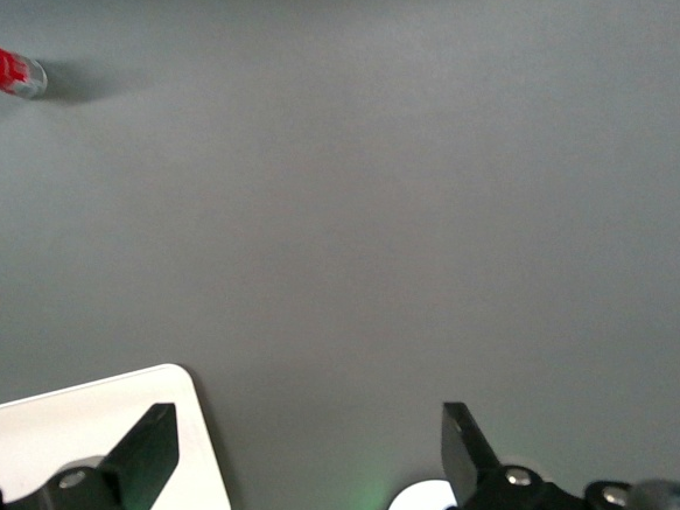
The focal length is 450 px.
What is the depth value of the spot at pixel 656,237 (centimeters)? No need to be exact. 61 centimeters.
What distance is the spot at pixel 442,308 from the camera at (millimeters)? 628 millimeters.
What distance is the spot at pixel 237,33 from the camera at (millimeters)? 579 millimeters.
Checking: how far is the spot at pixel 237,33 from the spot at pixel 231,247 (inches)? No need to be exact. 11 inches.
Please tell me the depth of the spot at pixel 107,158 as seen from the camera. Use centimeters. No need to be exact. 60 centimeters.
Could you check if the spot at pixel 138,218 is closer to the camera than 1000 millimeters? Yes.
